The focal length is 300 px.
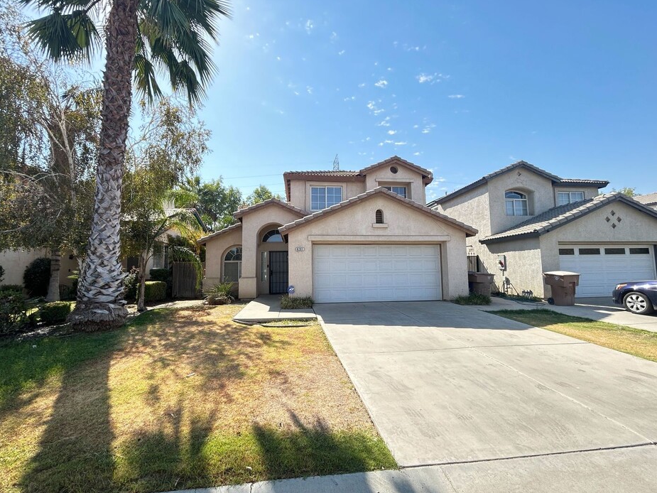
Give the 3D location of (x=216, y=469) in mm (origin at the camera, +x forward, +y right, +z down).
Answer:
(2697, -1025, 2043)

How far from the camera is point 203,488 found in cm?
251

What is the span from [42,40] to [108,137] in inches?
179

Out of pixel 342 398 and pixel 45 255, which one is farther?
pixel 45 255

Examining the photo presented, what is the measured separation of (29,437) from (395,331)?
6.58m

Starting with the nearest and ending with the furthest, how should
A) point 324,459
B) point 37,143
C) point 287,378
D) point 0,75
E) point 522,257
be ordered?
point 324,459
point 287,378
point 0,75
point 37,143
point 522,257

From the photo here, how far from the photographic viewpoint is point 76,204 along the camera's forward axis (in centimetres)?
948

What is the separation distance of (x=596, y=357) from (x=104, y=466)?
773 centimetres

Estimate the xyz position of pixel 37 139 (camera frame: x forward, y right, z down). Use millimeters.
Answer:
(9856, -9606, -3530)

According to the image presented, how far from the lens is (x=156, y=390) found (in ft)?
14.5

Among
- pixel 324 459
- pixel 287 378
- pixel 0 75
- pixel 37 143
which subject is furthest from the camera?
pixel 37 143

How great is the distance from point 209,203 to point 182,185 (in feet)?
82.9

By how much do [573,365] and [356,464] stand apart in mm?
4754

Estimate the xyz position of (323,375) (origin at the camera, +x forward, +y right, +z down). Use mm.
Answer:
(4863, -80, 2123)

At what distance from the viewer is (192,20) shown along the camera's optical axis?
9697 millimetres

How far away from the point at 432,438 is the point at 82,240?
1140cm

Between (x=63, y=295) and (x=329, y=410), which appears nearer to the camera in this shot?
(x=329, y=410)

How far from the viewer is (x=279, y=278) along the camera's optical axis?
53.2ft

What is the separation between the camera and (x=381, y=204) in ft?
39.9

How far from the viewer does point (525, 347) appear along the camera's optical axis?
6215 mm

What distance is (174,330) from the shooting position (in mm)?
8091

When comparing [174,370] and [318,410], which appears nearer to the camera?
[318,410]

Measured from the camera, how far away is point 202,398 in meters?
4.08
